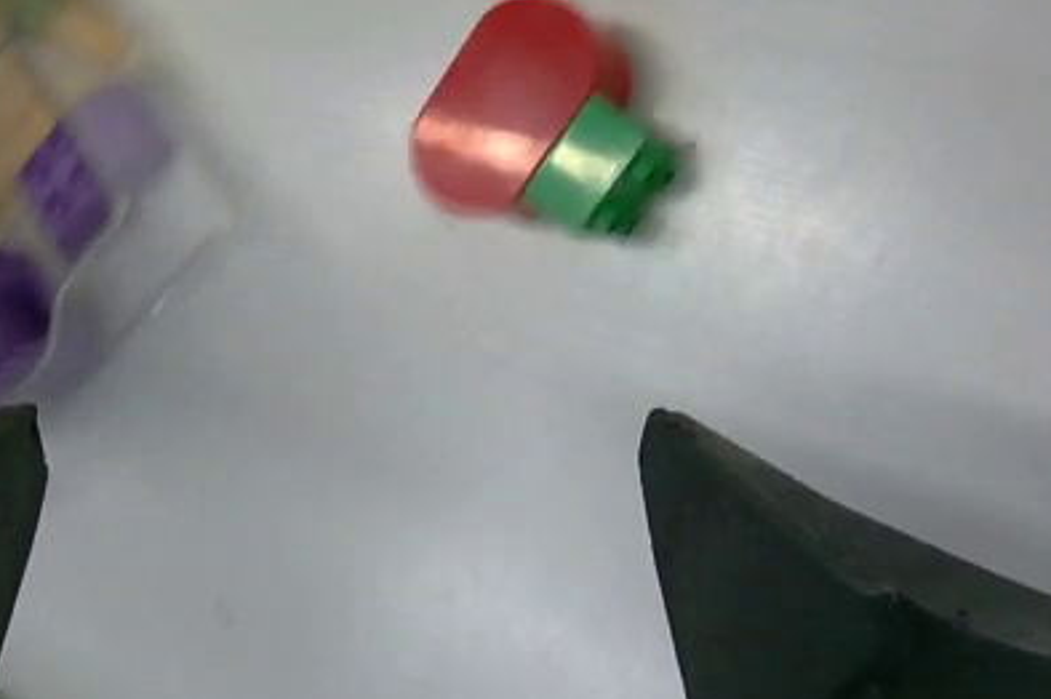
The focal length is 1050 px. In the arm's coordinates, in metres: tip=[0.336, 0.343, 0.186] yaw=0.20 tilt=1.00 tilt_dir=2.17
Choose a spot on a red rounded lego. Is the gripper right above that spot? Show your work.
Red rounded lego: at (505, 140)
Spot straight below the gripper: (666, 383)
Error right in the picture ~ -0.033 m
Error up in the picture ~ 0.064 m
Picture right, in the arm's axes = (cos(yaw), sin(yaw)) = (cos(0.20), sin(0.20)) = (0.980, 0.199)
Picture up, in the arm's axes = (-sin(yaw), cos(yaw)) = (-0.199, 0.980)
Move = error right * picture right + error up * picture up = -0.033 * (0.980, 0.199) + 0.064 * (-0.199, 0.980) = (-0.045, 0.056) m
Goal = tip + move = (0.336, 0.343) + (-0.045, 0.056) = (0.291, 0.399) m
Distance to move = sqrt((-0.045)**2 + 0.056**2) = 0.072 m
Lined up (within 0.02 m)? 0.072 >= 0.02, so no
